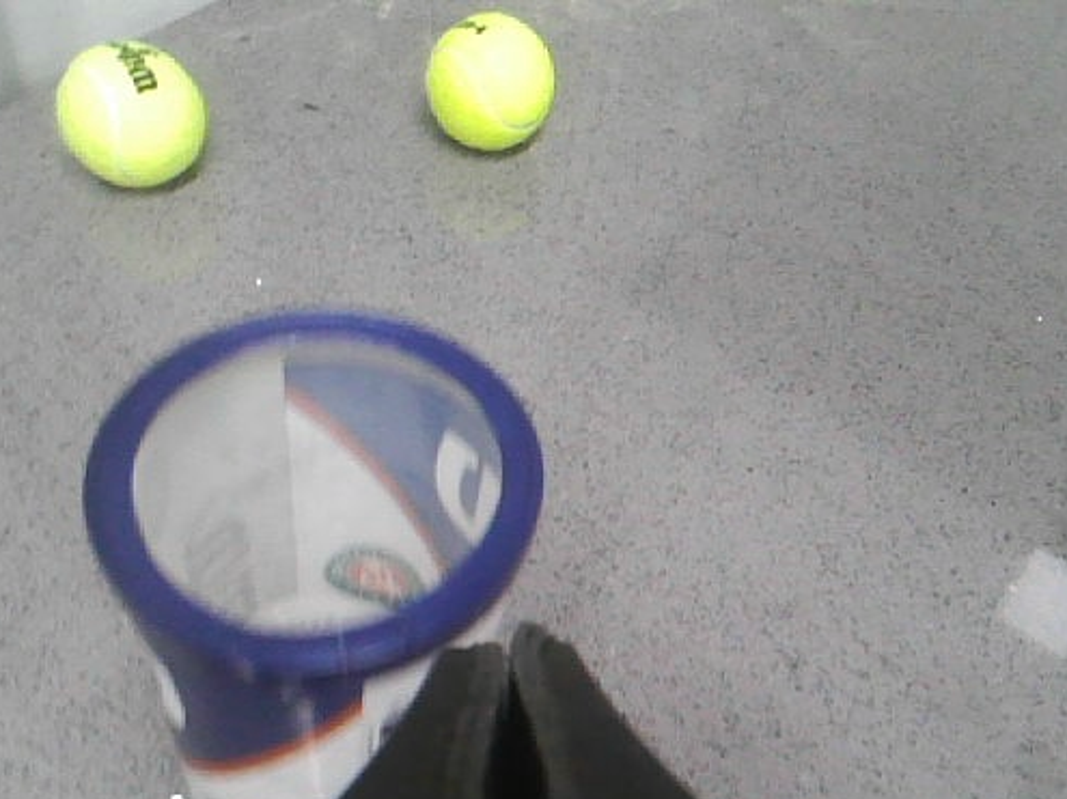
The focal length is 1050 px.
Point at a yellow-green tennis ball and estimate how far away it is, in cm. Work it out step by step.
Position in the image: (130, 108)
Edges: (57, 114), (205, 114)
Span in the image = 205 - 57 = 148 px
Physical span ≈ 6.6 cm
Distance from the camera = focal length * physical span / span in the image = 1050 * 6.6 / 148 = 46.8 cm
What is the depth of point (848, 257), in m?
0.547
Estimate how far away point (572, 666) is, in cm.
11.2
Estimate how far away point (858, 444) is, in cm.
47.3
